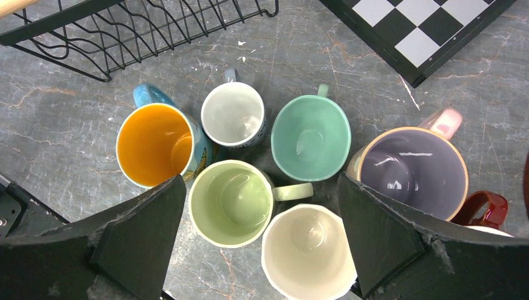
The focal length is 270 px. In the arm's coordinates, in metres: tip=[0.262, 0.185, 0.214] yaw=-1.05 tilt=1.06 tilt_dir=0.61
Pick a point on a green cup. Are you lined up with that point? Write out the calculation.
Green cup: pixel (311, 129)
Where the gripper would land, going straight down: (281, 188)
Gap right in the picture ≈ 0.033 m
Gap up in the picture ≈ 0.076 m
Picture right, in the arm's axes = (cos(yaw), sin(yaw)) = (cos(-1.05), sin(-1.05)) = (0.498, -0.867)
Picture up, in the arm's axes = (-sin(yaw), cos(yaw)) = (0.867, 0.498)
Move = gap right · picture right + gap up · picture up = 0.033 · (0.498, -0.867) + 0.076 · (0.867, 0.498) = (0.082, 0.009) m
Target = tip + move = (0.262, 0.185) + (0.082, 0.009) = (0.344, 0.194) m
Length of the move = √(0.082² + 0.009²) = 0.082 m
Lined up (within 0.02 m)? 0.082 ≥ 0.02, so no
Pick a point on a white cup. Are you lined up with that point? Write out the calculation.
White cup: pixel (232, 114)
Where the gripper would land, going straight down: (281, 188)
Gap right in the picture ≈ -0.058 m
Gap up in the picture ≈ 0.086 m
Picture right, in the arm's axes = (cos(yaw), sin(yaw)) = (cos(-1.05), sin(-1.05)) = (0.498, -0.867)
Picture up, in the arm's axes = (-sin(yaw), cos(yaw)) = (0.867, 0.498)
Move = gap right · picture right + gap up · picture up = -0.058 · (0.498, -0.867) + 0.086 · (0.867, 0.498) = (0.046, 0.093) m
Target = tip + move = (0.262, 0.185) + (0.046, 0.093) = (0.308, 0.278) m
Length of the move = √(0.046² + 0.093²) = 0.104 m
Lined up (within 0.02 m)? 0.104 ≥ 0.02, so no
